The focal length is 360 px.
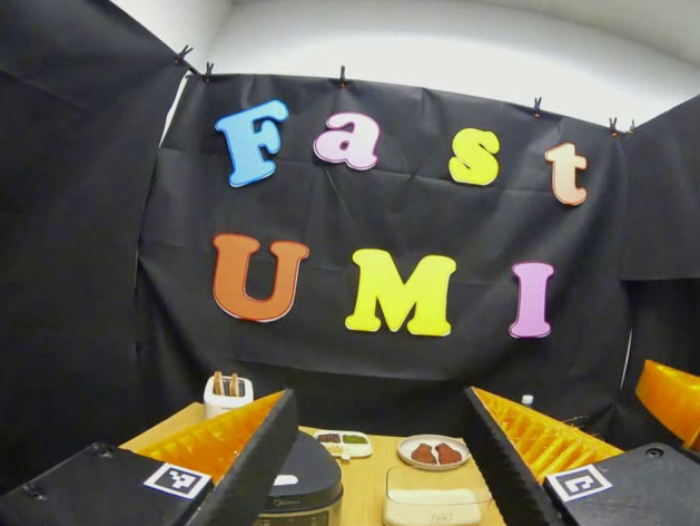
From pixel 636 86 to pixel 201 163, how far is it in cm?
228.8

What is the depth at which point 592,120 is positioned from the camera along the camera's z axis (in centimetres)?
108.4

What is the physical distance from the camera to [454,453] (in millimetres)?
760

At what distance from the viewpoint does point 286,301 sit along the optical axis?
108.2cm

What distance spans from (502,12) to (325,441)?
2789 mm

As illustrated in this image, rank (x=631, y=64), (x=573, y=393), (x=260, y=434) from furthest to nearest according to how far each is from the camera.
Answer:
1. (x=631, y=64)
2. (x=573, y=393)
3. (x=260, y=434)

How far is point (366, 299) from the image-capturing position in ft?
3.54

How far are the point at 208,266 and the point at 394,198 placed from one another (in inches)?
25.46

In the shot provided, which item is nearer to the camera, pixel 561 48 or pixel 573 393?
pixel 573 393

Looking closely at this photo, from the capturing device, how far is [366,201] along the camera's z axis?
43.25 inches

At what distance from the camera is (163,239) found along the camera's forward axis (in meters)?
1.08

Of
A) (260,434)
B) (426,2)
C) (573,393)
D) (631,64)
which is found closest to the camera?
(260,434)

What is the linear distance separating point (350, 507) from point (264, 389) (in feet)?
1.89

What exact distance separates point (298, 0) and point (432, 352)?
2.38 metres

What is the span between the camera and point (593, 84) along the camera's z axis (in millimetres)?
1423

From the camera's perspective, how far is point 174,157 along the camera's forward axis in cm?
110.0

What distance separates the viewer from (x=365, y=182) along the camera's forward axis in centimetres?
110.4

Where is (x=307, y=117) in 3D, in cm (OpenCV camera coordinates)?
(-15.8, -56.3, 112.8)

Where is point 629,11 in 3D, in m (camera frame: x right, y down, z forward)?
(1.833, -1.932, 1.220)

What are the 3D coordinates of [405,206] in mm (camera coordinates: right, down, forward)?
(173, -200, 1090)

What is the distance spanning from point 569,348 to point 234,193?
125.8 cm

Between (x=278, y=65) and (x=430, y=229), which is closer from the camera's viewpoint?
(x=430, y=229)
